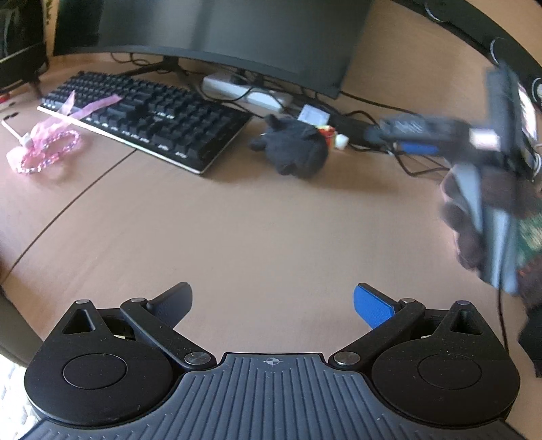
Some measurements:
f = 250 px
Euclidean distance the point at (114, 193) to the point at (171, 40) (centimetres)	30.9
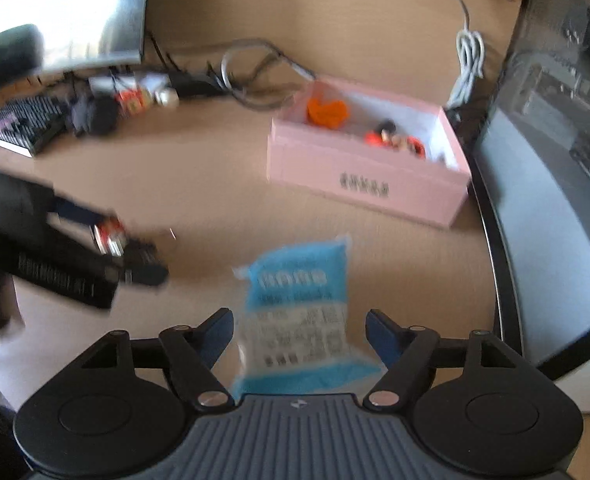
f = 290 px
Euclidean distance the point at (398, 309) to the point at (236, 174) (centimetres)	21.1
